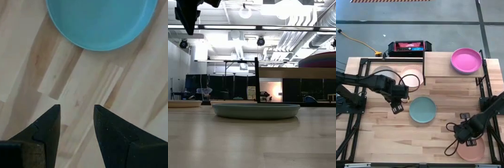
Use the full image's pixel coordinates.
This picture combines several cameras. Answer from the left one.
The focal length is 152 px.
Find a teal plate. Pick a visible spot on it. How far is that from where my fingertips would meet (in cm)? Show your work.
Where the fingertips would meet: pixel (79, 111), depth ≈ 11.0 cm
Teal plate: pixel (102, 23), depth ≈ 27.0 cm
Forward = object depth - fingertip depth = 27.0 - 11.0 = 16.0 cm
Right of the fingertips ≈ 5.6 cm
Down from the fingertips ≈ -13.0 cm
Straight-line distance = sqrt(forward^2 + right^2 + down^2) = sqrt(16.0^2 + 5.6^2 + (-13.0)^2) = 21.4 cm
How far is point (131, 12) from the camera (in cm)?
26.9
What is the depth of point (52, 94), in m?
0.295
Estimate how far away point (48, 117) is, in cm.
8.2
